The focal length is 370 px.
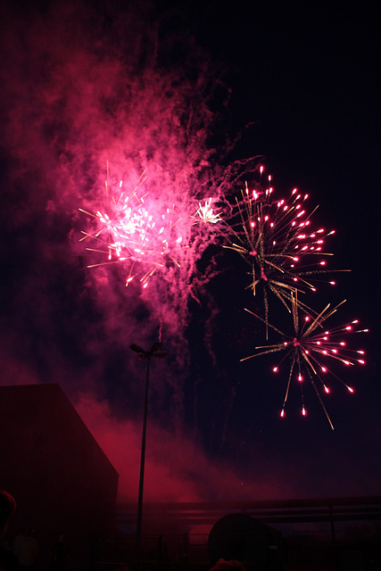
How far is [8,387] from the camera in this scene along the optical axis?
63.8ft

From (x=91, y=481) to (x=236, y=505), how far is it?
42.3 ft

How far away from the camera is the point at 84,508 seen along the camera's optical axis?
924 inches

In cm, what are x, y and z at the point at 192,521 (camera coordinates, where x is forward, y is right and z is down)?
(3188, 16, 2060)

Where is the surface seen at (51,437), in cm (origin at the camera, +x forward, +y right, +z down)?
(2077, -791, 865)

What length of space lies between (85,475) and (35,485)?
5698 mm

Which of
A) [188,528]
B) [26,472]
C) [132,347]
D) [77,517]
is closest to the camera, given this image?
[132,347]

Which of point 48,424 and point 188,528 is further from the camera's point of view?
point 188,528

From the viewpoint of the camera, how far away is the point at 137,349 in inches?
620

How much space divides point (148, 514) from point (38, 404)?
18.9m

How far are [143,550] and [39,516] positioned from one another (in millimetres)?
12416

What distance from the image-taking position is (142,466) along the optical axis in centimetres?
1418

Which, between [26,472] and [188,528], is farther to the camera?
[188,528]

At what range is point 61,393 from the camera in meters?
22.5

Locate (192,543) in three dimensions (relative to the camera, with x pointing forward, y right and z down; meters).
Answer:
(21.20, 0.10, 15.00)

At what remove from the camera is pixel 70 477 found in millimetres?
22109

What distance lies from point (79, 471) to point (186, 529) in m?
14.9

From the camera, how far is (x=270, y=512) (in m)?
29.0

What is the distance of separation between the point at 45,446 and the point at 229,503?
18075 mm

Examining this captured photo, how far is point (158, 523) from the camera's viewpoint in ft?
106

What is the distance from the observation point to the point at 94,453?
25.7 metres

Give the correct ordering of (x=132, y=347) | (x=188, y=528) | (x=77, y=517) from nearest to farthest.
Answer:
1. (x=132, y=347)
2. (x=77, y=517)
3. (x=188, y=528)

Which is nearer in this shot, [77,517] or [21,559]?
[21,559]
